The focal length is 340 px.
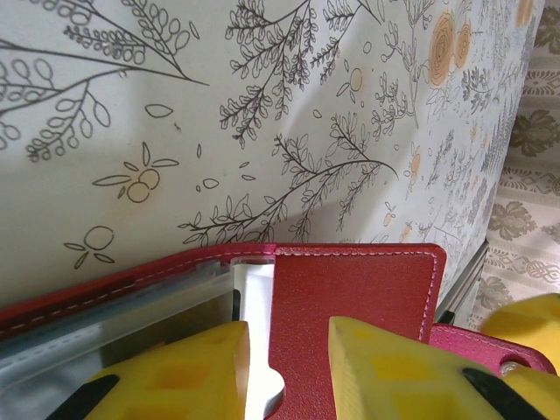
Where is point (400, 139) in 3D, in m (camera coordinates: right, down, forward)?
(0.063, -0.038, 0.183)

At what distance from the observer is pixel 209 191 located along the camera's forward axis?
0.093m

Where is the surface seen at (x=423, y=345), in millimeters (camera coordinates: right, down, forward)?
(30, 29, 73)

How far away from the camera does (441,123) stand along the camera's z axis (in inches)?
9.05

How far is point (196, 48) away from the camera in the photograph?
0.260 ft

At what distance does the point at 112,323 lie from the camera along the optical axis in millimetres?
67

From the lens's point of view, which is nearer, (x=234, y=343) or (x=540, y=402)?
(x=234, y=343)

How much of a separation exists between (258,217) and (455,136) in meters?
0.217

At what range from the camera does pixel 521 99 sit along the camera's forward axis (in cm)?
49.1

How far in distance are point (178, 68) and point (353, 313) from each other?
8.6 cm

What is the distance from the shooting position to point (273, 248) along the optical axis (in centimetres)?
9.7

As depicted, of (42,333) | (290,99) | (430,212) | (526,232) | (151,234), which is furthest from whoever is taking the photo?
(526,232)

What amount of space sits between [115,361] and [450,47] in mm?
233

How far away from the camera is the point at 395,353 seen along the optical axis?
70 millimetres

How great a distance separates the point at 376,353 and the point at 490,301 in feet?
2.137

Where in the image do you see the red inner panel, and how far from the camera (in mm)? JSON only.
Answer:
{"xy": [351, 298], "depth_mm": 106}

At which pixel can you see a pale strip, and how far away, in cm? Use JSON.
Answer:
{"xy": [254, 298], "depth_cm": 9.8}

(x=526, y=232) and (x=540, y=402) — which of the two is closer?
(x=540, y=402)

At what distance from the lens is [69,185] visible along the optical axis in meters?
0.066
